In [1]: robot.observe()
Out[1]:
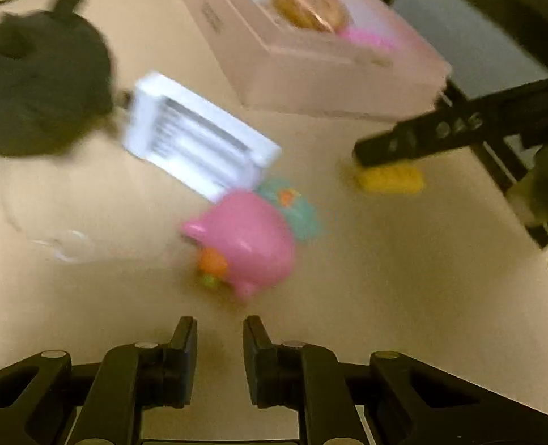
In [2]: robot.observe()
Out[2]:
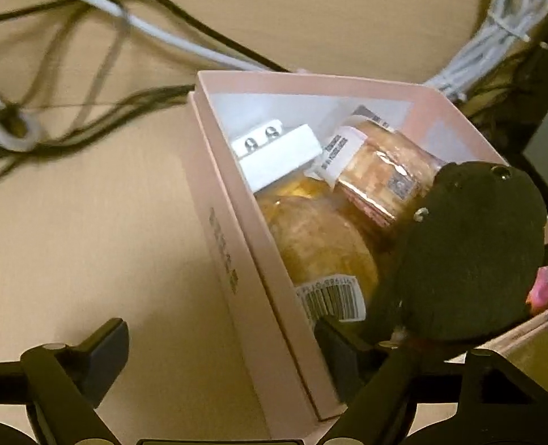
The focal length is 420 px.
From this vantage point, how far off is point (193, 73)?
0.295 m

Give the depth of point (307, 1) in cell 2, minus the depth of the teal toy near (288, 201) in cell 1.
0.072 m

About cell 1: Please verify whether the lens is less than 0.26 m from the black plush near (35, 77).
yes

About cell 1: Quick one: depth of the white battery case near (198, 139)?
0.206 m

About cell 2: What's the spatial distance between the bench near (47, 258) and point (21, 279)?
0.018 m

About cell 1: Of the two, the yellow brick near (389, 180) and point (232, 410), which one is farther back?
the yellow brick near (389, 180)

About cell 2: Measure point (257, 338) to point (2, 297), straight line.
0.122 m

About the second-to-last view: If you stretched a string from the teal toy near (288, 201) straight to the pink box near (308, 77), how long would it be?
0.129 m

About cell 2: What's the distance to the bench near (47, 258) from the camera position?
0.191 m

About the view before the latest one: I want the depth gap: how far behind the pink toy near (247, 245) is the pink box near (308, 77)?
0.115 m

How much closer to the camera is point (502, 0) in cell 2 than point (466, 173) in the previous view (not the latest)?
0.103 m

